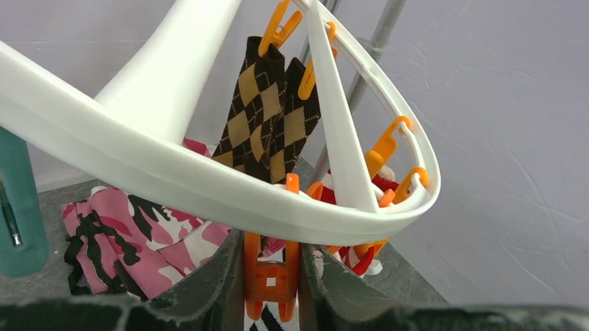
Query: Should you shift left or right to be lined up with the pink camouflage cloth @ (142,243)?
1) right 2) left
Result: 2
Query: I need the approach-axis distance from the fingertips to the orange clothespin @ (275,35).
1) 14.7 cm 2) 27.4 cm
Result: 2
Query: L/R offset to the orange clothespin @ (275,35) from the tips?
Result: right 0.2 cm
